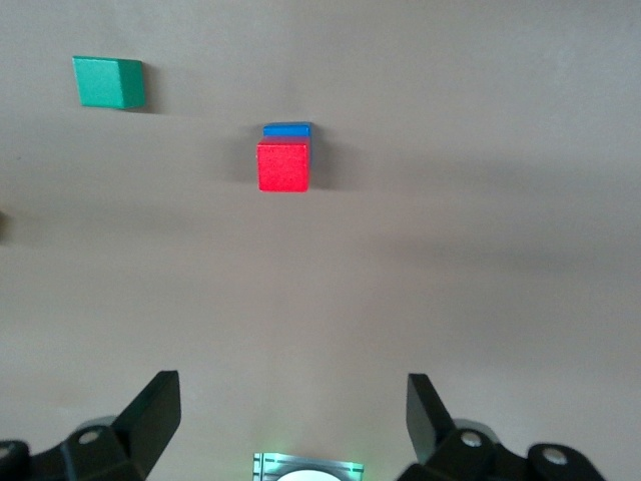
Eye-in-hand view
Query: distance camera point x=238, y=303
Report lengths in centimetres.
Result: Point x=238, y=303 sits about 56.4 centimetres away.
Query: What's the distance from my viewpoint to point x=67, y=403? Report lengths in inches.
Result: Roughly 26.0 inches.
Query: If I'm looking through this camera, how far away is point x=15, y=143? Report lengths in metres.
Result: Somewhere near 0.483 metres.
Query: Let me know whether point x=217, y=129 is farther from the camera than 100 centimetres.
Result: no
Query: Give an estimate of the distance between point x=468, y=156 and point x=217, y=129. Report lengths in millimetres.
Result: About 305 millimetres, straight-line.
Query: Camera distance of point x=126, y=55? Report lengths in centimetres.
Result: That's 43.8 centimetres.
